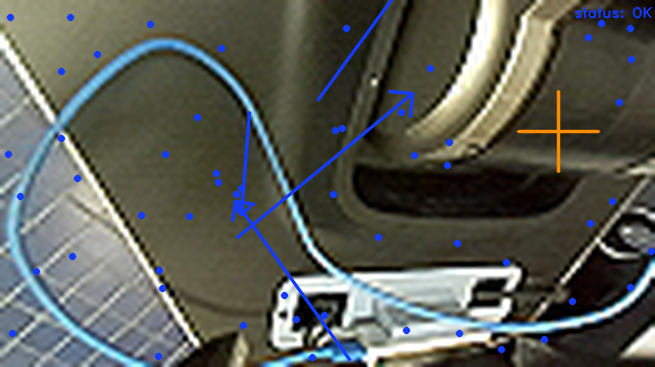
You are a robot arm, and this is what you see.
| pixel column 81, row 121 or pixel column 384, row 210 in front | Pixel column 81, row 121. |
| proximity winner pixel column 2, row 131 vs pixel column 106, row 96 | Pixel column 106, row 96. |
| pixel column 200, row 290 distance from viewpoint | 26 cm. |
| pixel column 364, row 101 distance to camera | 23 cm. |
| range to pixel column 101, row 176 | 21 cm. |
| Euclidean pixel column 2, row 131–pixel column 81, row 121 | 37 cm. |
